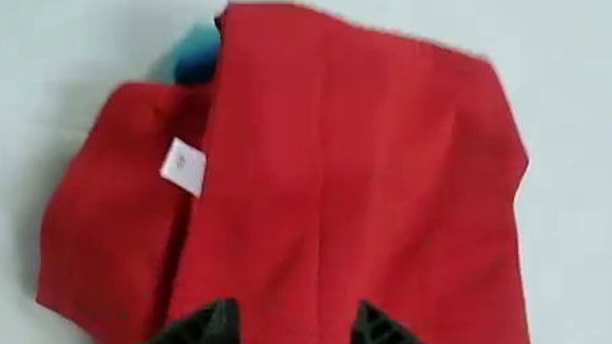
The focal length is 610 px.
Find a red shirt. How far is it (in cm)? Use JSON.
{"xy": [354, 178], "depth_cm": 23.1}
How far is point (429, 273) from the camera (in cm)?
24.6
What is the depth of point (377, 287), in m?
0.238
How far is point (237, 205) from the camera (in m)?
0.219
